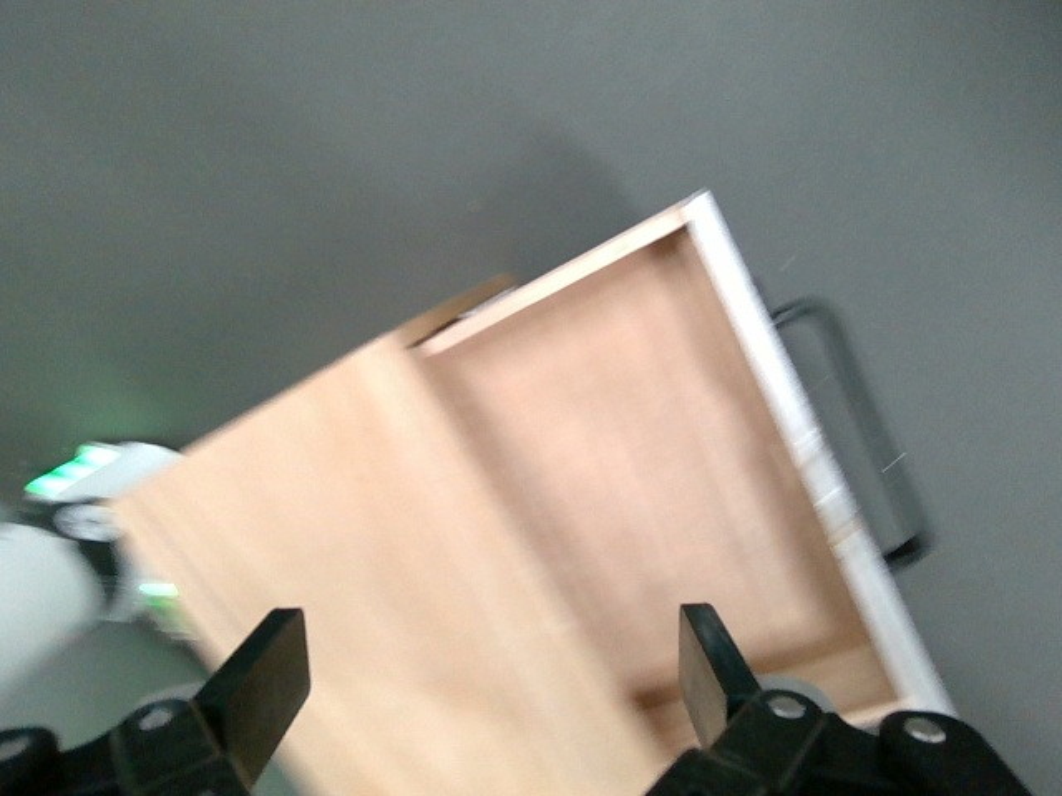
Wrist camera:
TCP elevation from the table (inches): 14.4
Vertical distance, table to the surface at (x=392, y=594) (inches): 8.1
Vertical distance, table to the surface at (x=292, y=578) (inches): 8.0
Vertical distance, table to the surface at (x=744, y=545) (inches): 5.3
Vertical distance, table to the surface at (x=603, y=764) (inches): 8.2
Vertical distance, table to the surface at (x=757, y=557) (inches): 5.3
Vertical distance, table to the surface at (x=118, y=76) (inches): 0.0
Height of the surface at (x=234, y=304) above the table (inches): 0.0
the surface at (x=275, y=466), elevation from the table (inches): 8.1
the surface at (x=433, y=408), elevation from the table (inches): 8.2
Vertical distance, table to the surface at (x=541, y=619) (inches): 8.1
